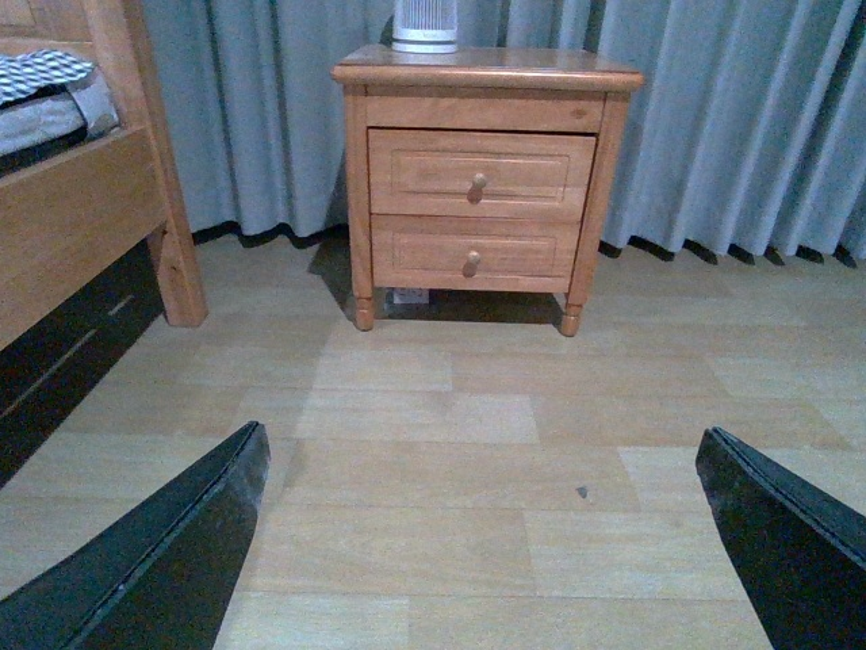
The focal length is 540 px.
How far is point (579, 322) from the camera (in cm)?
113.2
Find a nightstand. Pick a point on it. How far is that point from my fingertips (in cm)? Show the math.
Where the fingertips would meet: at (479, 446), depth ≈ 10.2 cm
Nightstand: at (482, 152), depth ≈ 87.3 cm
Ahead = object depth − fingertip depth = 87.3 − 10.2 = 77.1 cm
Right of the fingertips ≈ 7.2 cm
Down from the fingertips ≈ -31.3 cm
Distance = √(ahead² + right² + down²) = √(77.1² + 7.2² + (-31.3)²) = 83.5 cm
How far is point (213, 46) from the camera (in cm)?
110.3
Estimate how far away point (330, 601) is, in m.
0.598
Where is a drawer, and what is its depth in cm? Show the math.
Position in the image: (425, 172)
Edge pixels: (369, 171), (587, 179)
Apparent size = √((587 − 369)² + (179 − 171)²) = 218 px
True size ≈ 36.0 cm
Depth = focal length × true size ÷ apparent size = 540 × 36.0 ÷ 218 = 89.2 cm
